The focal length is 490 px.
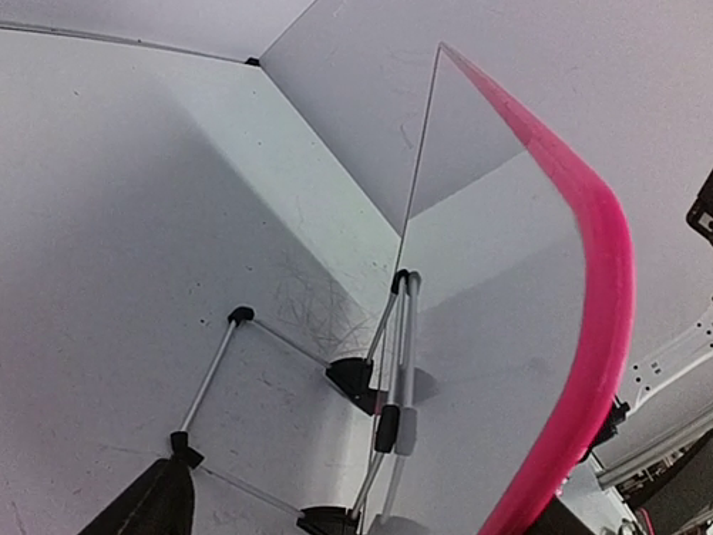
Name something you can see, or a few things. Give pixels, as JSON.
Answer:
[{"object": "thin wire stand", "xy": [382, 387]}]

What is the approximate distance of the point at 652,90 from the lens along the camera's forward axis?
2.111 ft

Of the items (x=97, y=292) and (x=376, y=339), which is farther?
(x=376, y=339)

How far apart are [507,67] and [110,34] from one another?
601 mm

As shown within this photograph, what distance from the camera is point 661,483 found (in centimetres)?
103.7

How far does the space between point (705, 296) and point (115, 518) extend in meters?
0.89

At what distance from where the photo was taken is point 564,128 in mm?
711

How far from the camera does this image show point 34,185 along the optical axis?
0.30 meters

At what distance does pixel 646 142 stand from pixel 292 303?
24.11 inches

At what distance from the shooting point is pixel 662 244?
2.282ft

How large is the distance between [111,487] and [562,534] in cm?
24.6

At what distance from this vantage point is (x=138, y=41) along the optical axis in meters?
0.57

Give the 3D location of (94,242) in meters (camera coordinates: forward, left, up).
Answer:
(0.320, 0.192, 0.016)

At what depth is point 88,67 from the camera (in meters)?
0.43

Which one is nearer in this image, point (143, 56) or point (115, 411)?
point (115, 411)

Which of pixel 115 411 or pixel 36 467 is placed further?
pixel 115 411

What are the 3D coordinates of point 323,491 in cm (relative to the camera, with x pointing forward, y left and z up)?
(34.6, 2.4, -17.2)

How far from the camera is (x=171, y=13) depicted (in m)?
0.57
